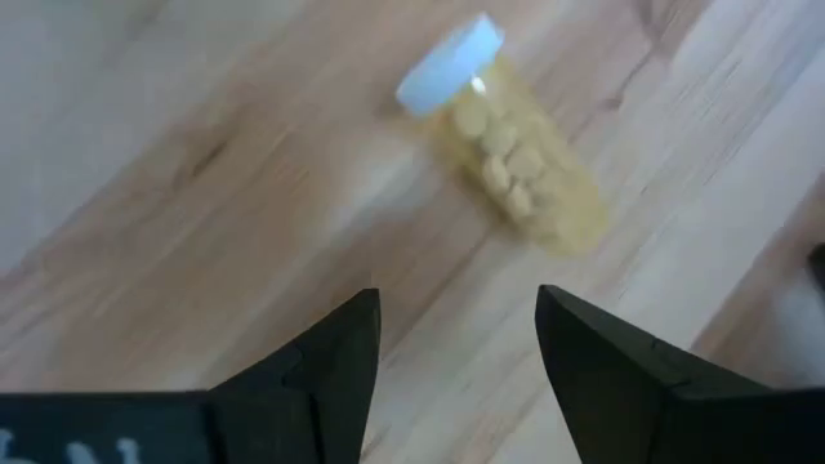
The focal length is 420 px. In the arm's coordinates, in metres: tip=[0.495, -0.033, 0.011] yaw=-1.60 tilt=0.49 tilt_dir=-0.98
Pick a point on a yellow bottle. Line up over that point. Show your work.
Yellow bottle: at (508, 142)
Where the gripper would land: (435, 294)
Gap right in the picture ≈ 0.018 m
Gap up in the picture ≈ 0.043 m
Picture right, in the arm's axes = (cos(yaw), sin(yaw)) = (cos(-1.60), sin(-1.60)) = (-0.029, -1.000)
Picture up, in the arm's axes = (-sin(yaw), cos(yaw)) = (1.000, -0.029)
Move = gap right × picture right + gap up × picture up = 0.018 × (-0.029, -1.000) + 0.043 × (1.000, -0.029) = (0.042, -0.019) m
Target = tip + move = (0.495, -0.033) + (0.042, -0.019) = (0.537, -0.052) m
Length of the move = √(0.042² + (-0.019)²) = 0.046 m
Lined up already (within 0.02 m)? 0.046 ≥ 0.02, so no
